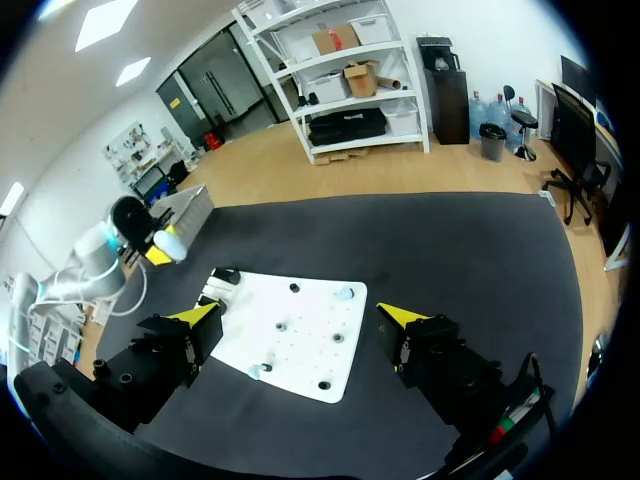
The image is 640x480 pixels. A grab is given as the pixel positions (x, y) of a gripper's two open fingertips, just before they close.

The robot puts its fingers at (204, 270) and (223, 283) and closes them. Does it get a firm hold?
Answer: No

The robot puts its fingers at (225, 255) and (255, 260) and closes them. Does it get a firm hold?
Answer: No

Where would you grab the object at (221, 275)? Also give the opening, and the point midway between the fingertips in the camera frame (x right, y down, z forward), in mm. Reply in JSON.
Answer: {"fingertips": [[219, 287], [229, 267]], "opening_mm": 44, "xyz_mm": [-151, 81, 365]}

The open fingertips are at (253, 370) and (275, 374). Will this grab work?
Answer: Yes

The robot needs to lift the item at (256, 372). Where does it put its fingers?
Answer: [[260, 394], [267, 350]]

